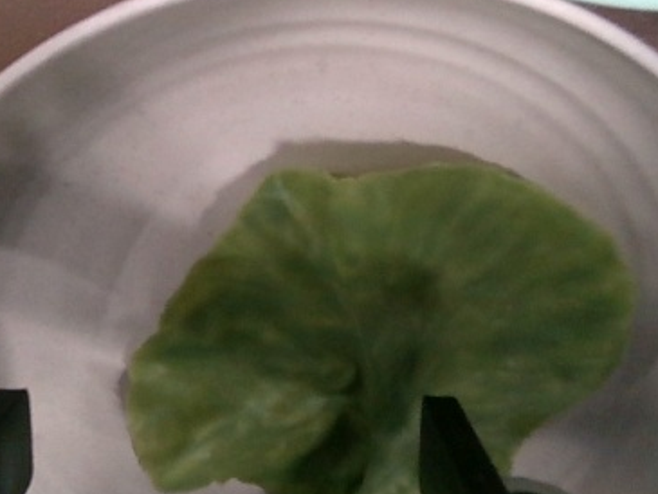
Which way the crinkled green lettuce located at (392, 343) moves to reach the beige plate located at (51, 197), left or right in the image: left.
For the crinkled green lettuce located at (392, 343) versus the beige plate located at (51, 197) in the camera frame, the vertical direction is down.
